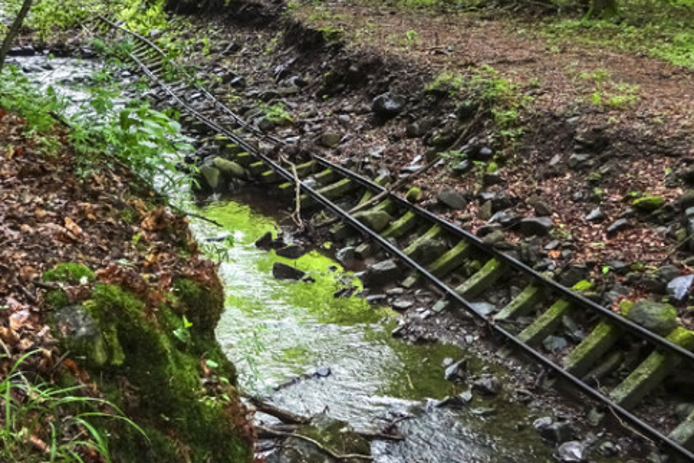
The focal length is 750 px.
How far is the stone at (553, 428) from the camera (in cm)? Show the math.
Edges: (532, 422), (574, 436)
True size ≈ 33.0 cm
Size in pixels = √((574 - 532)² + (436 - 422)²) = 44 px
Depth = focal length × true size / size in pixels = 750 × 33.0 / 44 = 562.5 cm
